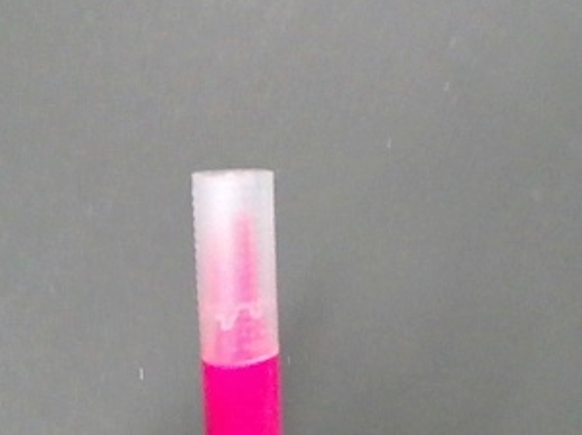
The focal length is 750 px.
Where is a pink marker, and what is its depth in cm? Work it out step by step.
Location: (234, 202)
Endpoints: (205, 429), (278, 426)
Span in the image = √((278 − 205)² + (429 − 426)²) = 73 px
Actual span ≈ 1.4 cm
Distance = focal length × actual span / span in the image = 750 × 1.4 / 73 = 14.4 cm
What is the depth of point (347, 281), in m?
0.33
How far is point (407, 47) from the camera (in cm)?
38.5
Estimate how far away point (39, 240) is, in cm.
29.6
